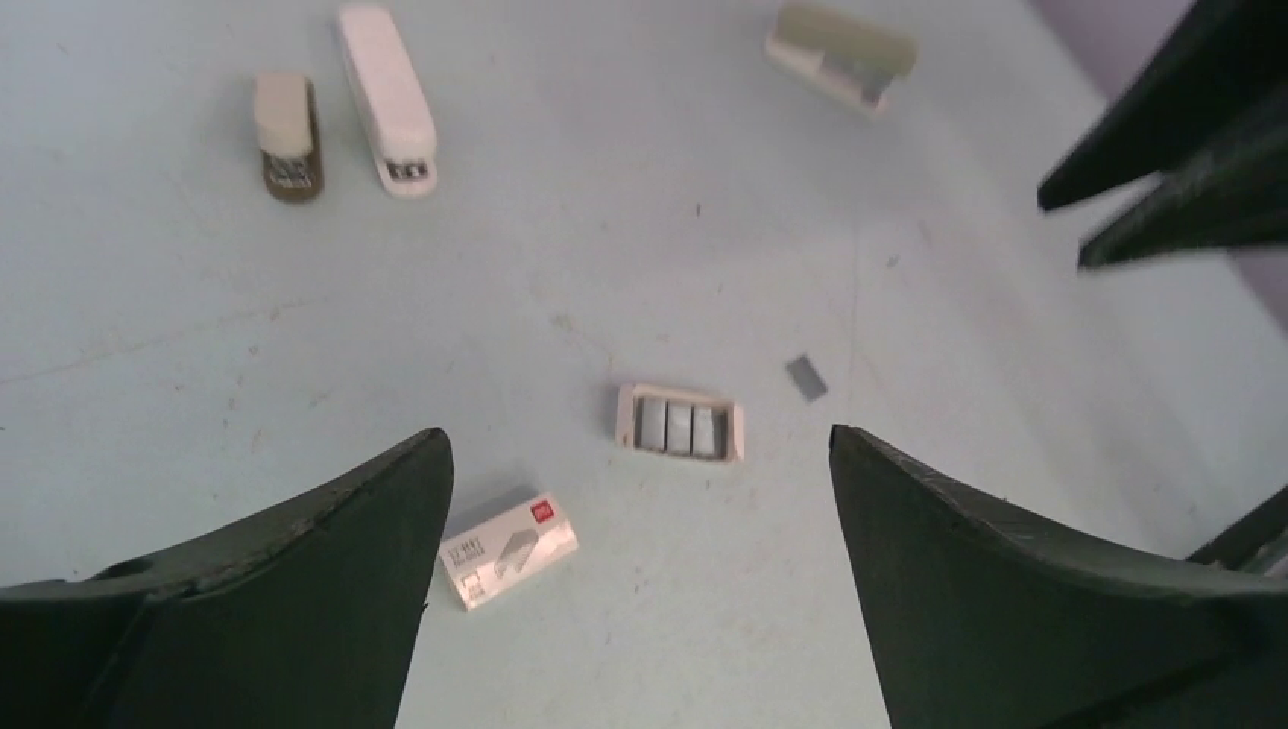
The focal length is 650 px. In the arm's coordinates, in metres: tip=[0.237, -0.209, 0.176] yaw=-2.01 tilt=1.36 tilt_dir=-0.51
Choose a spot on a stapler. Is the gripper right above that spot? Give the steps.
Stapler: at (840, 53)
Going straight down, the gripper lands at: (537, 559)
Offset right in the picture ~ 0.191 m
Offset up in the picture ~ 0.366 m
Picture right, in the arm's axes = (cos(yaw), sin(yaw)) = (cos(-2.01), sin(-2.01)) = (-0.425, -0.905)
Picture up, in the arm's axes = (-sin(yaw), cos(yaw)) = (0.905, -0.425)
Move = offset right * picture right + offset up * picture up = 0.191 * (-0.425, -0.905) + 0.366 * (0.905, -0.425) = (0.250, -0.328) m
Target = tip + move = (0.237, -0.209) + (0.250, -0.328) = (0.487, -0.537) m
Distance to move = sqrt(0.250**2 + (-0.328)**2) = 0.412 m
Lined up (within 0.02 m)? 0.412 >= 0.02, so no
